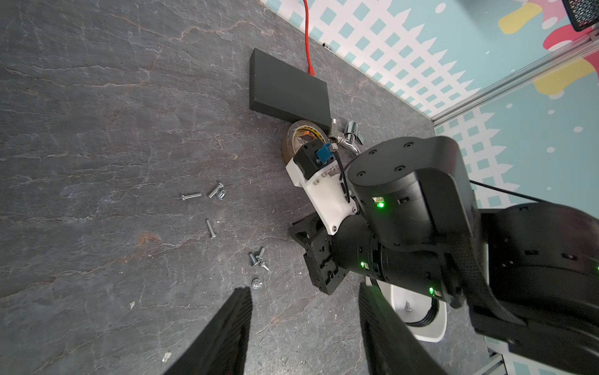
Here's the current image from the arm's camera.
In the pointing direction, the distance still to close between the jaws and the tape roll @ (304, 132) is 31.4cm.
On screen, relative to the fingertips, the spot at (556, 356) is lower.
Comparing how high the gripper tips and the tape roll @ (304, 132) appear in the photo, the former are lower.
